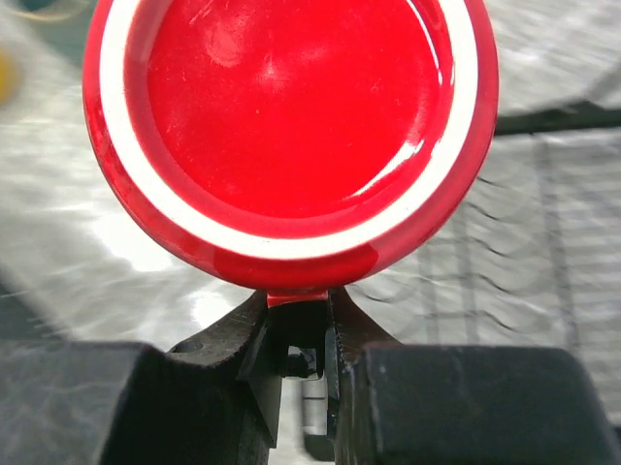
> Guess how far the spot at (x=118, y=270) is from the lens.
Approximately 40.9 cm.
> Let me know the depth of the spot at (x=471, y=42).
Approximately 9.3 cm.
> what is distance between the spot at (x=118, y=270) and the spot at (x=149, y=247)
Approximately 4.2 cm.
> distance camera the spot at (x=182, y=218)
Approximately 9.0 cm.
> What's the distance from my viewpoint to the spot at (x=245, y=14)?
Approximately 10.2 cm.
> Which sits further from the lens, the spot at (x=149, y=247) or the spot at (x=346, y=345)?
The spot at (x=149, y=247).
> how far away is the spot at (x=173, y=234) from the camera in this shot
Approximately 9.0 cm.
